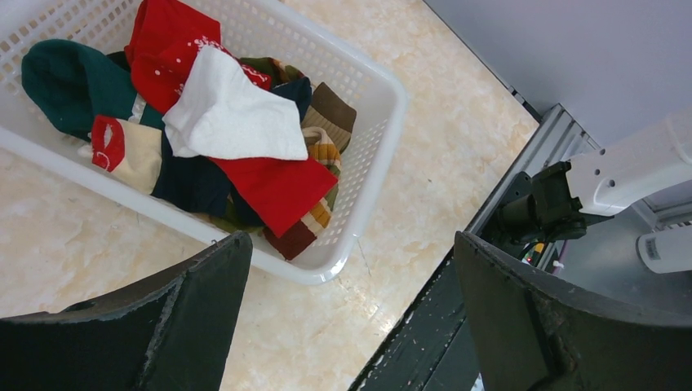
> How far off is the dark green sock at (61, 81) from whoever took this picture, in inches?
12.5 inches
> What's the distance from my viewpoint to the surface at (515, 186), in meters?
0.564 meters
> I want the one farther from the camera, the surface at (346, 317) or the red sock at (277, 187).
the surface at (346, 317)
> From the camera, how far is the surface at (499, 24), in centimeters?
66.7 centimeters
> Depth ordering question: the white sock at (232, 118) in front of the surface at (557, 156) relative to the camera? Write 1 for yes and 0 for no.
1
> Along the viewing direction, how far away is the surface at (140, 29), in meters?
0.354 meters
